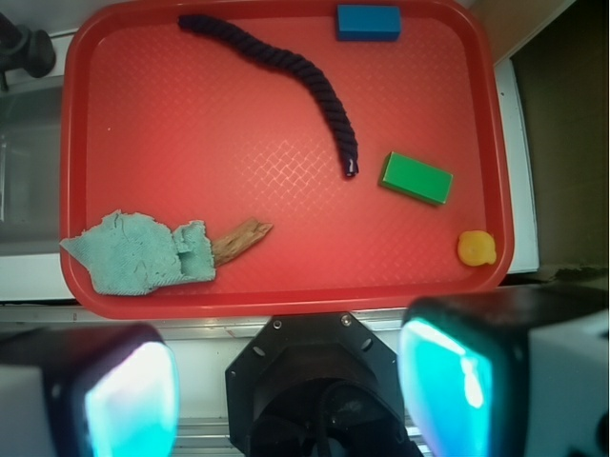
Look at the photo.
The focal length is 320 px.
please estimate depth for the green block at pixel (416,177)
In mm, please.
300 mm
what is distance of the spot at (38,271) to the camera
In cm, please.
30.5 cm
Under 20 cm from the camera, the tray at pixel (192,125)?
no
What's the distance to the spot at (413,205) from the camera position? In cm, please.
30.7 cm
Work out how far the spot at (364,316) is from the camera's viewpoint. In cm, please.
29.5 cm
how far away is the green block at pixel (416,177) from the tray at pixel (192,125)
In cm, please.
22.6 cm
